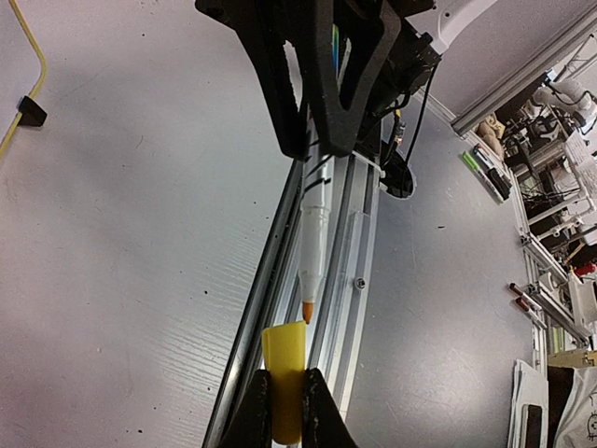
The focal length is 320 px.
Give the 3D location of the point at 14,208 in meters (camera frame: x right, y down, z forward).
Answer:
(-0.222, -0.008, 0.188)

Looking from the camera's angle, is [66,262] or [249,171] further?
[249,171]

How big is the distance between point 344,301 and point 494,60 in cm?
58.5

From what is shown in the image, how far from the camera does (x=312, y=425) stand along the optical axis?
0.209ft

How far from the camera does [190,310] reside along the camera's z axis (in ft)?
0.76

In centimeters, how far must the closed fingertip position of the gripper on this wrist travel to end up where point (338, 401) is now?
18.1

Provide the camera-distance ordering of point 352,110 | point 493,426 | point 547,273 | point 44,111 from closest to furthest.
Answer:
point 352,110, point 44,111, point 493,426, point 547,273

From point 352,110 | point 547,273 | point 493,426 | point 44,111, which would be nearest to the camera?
point 352,110

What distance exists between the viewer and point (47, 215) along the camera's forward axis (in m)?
0.20

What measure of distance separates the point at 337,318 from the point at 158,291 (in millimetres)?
155

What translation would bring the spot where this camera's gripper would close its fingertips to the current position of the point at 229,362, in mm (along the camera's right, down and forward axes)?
(-47, 60, 133)

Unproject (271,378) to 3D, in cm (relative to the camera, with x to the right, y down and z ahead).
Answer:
(-0.5, 4.7, 8.6)

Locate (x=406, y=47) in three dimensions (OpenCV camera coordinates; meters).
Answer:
(0.136, -0.201, 0.320)

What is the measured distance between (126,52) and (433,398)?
52.7 cm

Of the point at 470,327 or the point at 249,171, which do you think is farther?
the point at 470,327

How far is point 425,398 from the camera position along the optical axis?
0.922 feet

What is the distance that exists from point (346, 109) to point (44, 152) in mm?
264

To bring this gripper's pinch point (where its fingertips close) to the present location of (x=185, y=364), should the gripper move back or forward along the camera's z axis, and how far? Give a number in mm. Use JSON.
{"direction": "forward", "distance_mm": 116}

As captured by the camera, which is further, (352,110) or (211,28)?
(211,28)

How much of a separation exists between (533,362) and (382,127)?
502 millimetres

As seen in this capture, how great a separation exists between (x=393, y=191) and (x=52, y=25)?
497mm

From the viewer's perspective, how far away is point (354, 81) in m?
0.11

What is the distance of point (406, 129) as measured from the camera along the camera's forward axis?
1.612 ft

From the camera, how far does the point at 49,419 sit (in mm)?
143

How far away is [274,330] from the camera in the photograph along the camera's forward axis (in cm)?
9.0

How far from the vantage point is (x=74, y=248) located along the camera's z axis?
204 mm

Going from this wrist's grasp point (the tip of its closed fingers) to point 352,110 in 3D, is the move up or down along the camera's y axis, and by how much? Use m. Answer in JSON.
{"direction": "up", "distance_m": 0.088}
